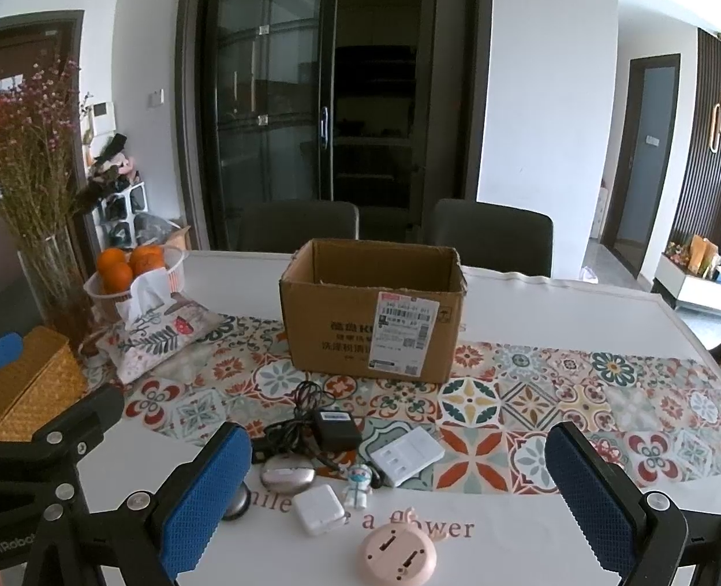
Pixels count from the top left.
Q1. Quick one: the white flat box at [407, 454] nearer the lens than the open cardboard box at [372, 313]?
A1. yep

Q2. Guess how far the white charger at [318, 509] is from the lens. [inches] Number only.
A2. 12.0

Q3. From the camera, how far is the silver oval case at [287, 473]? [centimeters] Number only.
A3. 34.0

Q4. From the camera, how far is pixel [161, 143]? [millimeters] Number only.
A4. 1704

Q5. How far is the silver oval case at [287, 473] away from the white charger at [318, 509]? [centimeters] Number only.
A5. 5.6

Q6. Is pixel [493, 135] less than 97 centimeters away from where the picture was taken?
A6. nope

